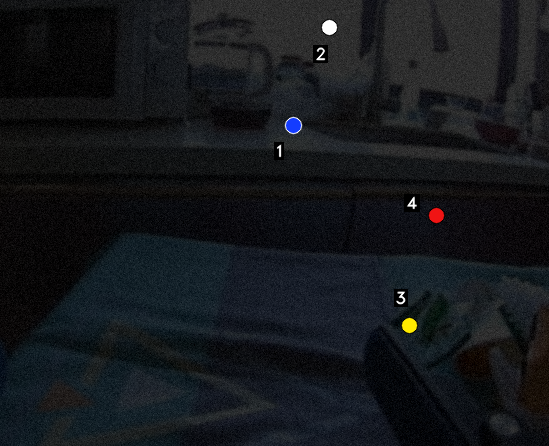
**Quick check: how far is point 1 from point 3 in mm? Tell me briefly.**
The actual distance between point 1 and point 3 is close to 711 millimetres.

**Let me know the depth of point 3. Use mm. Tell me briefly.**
Point 3 sits 369 millimetres from the camera.

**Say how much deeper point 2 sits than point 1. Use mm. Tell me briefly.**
The front-to-back separation from point 1 back to point 2 is 343 millimetres.

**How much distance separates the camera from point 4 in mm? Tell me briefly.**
From where the picture was taken, point 4 is about 816 millimetres away.

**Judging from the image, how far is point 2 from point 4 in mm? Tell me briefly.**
The 3D distance between point 2 and point 4 comes to 819 millimetres.

